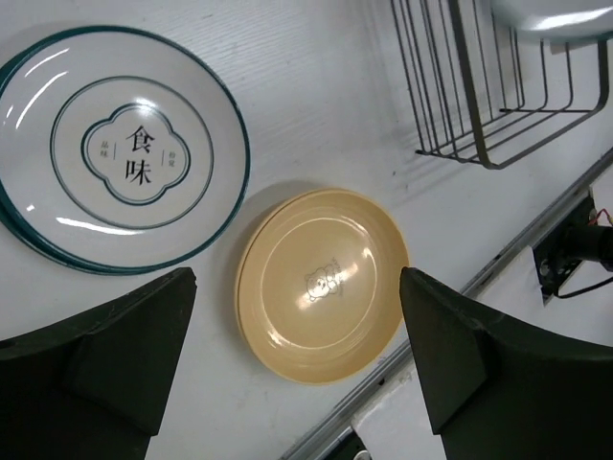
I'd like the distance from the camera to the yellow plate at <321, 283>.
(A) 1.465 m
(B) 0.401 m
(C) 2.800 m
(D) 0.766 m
(B) 0.401 m
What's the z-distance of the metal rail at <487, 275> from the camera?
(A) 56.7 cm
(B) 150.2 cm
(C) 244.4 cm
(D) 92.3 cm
(A) 56.7 cm
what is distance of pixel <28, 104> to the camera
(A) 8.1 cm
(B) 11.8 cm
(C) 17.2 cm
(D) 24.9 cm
(D) 24.9 cm
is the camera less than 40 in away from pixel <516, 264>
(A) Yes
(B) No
(A) Yes
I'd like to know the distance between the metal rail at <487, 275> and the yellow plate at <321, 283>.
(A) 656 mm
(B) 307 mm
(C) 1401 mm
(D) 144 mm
(B) 307 mm
